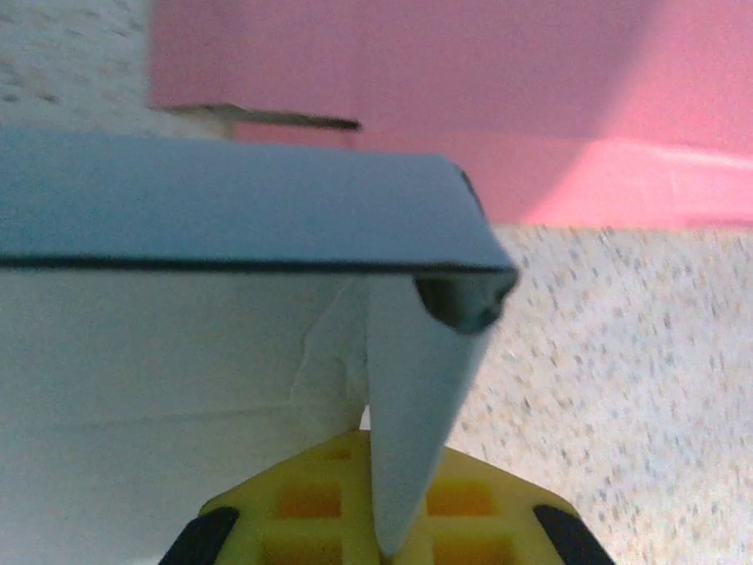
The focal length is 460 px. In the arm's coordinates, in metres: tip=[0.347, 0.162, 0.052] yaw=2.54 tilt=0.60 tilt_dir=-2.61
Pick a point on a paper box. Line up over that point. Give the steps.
Paper box: at (213, 300)
Going straight down, the gripper lands at: (356, 430)
Gap right in the image: about -0.035 m
Gap up in the image: about 0.033 m
Image right, in the arm's axes = (cos(yaw), sin(yaw)) = (cos(2.54), sin(2.54)) = (-0.824, 0.566)
Image up, in the arm's axes = (-sin(yaw), cos(yaw)) = (-0.566, -0.824)
Move = gap right * image right + gap up * image up = -0.035 * (-0.824, 0.566) + 0.033 * (-0.566, -0.824) = (0.010, -0.047) m
Goal = tip + move = (0.347, 0.162) + (0.010, -0.047) = (0.357, 0.115) m
Distance to move = sqrt(0.010^2 + (-0.047)^2) = 0.048 m
Lined up before moving (within 0.02 m)? 0.048 >= 0.02, so no
